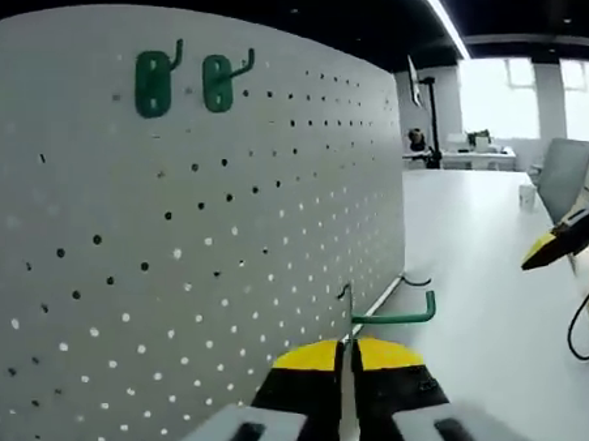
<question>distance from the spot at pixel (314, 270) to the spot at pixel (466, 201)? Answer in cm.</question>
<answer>My estimate is 89.6 cm.</answer>
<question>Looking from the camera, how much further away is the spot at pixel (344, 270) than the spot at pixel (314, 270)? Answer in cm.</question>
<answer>by 4.5 cm</answer>
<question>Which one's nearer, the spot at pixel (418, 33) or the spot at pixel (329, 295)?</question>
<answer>Going with the spot at pixel (329, 295).</answer>
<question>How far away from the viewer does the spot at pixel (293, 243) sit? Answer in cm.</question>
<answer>Somewhere near 26.0 cm.</answer>
